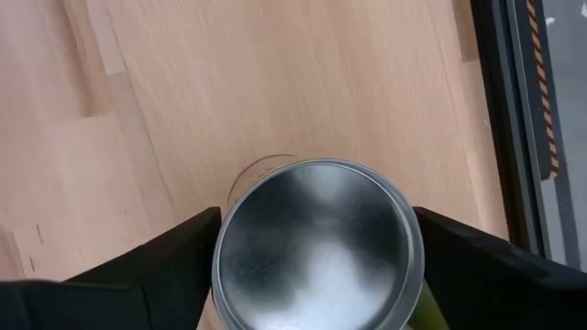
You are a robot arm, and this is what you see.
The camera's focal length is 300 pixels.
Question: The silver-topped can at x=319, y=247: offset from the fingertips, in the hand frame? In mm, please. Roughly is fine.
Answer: Left by 1 millimeter, down by 3 millimeters, back by 13 millimeters

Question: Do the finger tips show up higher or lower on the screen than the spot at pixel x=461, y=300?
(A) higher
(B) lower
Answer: (A) higher

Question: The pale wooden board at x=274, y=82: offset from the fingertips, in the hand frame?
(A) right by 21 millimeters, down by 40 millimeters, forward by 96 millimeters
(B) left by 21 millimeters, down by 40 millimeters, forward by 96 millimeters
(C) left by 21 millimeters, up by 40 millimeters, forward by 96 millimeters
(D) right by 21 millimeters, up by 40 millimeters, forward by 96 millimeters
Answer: (C) left by 21 millimeters, up by 40 millimeters, forward by 96 millimeters

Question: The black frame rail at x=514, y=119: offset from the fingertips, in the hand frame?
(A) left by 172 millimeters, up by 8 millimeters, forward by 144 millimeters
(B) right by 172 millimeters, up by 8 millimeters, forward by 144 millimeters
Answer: (B) right by 172 millimeters, up by 8 millimeters, forward by 144 millimeters

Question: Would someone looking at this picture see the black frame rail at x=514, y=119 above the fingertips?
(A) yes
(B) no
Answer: (A) yes

